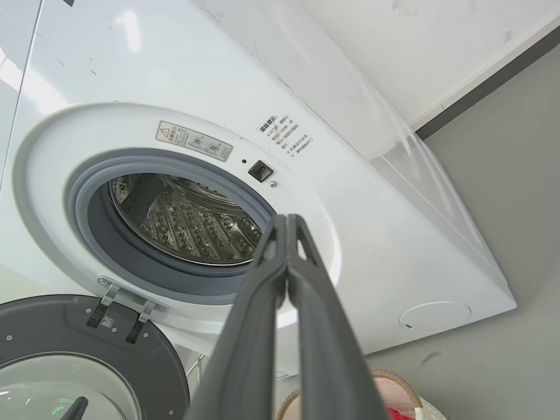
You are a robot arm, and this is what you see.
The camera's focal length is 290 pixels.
> Depth of the surface at (447, 213) from the viewer?
It's about 444 millimetres away.
> Give me the depth of the surface at (129, 348).
Somewhere near 530 millimetres.
> depth from camera for the surface at (430, 23)
Close to 686 millimetres.
> Camera distance of the surface at (490, 174)?
Its depth is about 649 millimetres.
> Checking: how far is the surface at (40, 90) from my camera right now?
About 278 millimetres.
> Where along the depth axis is the surface at (217, 167), counting from the camera?
343 millimetres.
> how far away is the surface at (209, 109) from the camera in this shot
The depth is 271 millimetres.
> Distance between the surface at (430, 23) and the surface at (129, 348) please
981 millimetres
